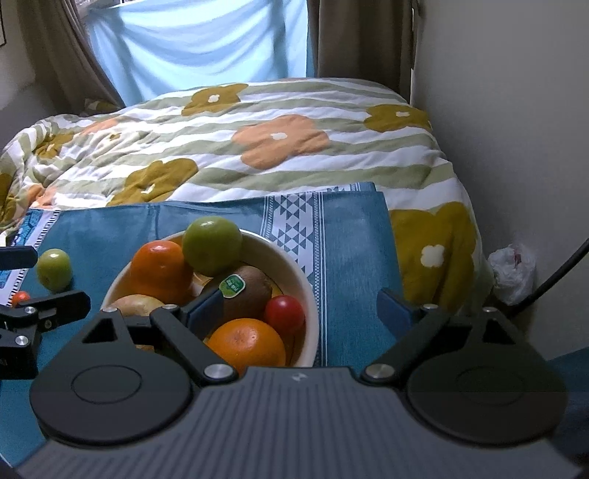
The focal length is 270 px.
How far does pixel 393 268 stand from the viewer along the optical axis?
0.249m

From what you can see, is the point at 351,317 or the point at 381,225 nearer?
the point at 351,317

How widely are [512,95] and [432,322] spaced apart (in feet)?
2.520

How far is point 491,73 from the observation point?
552mm

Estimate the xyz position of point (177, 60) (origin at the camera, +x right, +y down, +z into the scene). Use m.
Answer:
(-0.678, -0.937, 1.234)

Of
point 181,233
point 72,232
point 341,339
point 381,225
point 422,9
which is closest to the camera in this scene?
point 341,339

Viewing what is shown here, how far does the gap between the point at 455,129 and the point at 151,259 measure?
3.325 feet

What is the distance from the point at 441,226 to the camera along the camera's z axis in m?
0.492

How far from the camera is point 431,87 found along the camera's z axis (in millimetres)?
952

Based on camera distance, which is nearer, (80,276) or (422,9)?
(80,276)

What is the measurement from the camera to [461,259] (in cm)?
46.1

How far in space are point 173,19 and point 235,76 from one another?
0.517 m

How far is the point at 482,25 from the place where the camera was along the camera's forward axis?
0.509 m

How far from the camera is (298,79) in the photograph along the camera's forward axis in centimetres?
106.7

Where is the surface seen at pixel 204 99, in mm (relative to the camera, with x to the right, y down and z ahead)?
(-395, -537, 1030)

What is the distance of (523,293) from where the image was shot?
47.7cm

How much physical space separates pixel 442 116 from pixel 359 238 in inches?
36.74
